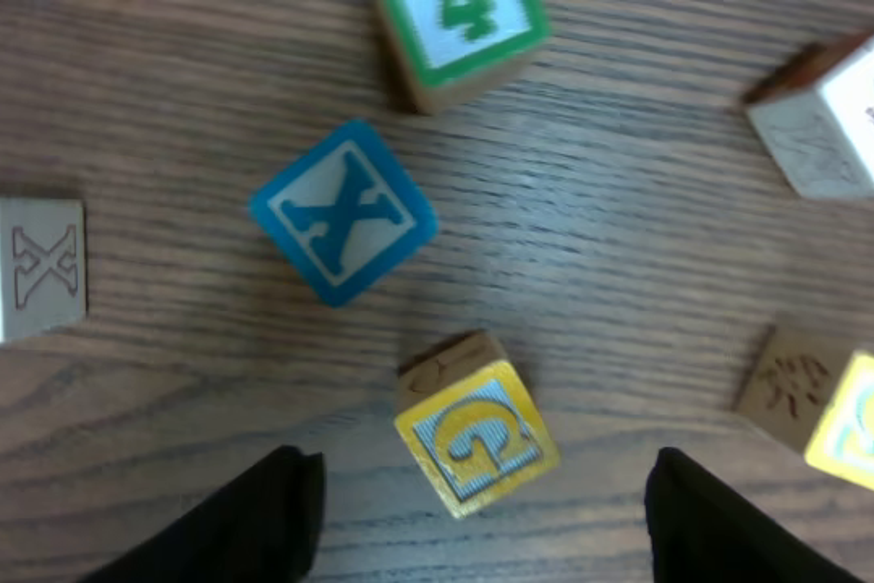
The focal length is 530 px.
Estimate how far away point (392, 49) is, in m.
0.132
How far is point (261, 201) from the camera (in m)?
0.109
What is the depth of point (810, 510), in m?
0.167
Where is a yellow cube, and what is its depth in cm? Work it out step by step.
Location: (470, 423)
Edge pixels: (415, 457), (527, 392)
Apparent span = √((527 − 415)² + (457 − 392)²) = 129 px
True span ≈ 3.0 cm
Depth = focal length × true span / apparent span = 530 × 3.0 / 129 = 12.3 cm
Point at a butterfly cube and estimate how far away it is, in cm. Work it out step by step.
Location: (837, 402)
Edge pixels: (819, 469), (867, 354)
Apparent span = √((867 − 819)² + (469 − 354)²) = 125 px
True span ≈ 3.1 cm
Depth = focal length × true span / apparent span = 530 × 3.1 / 125 = 13.1 cm
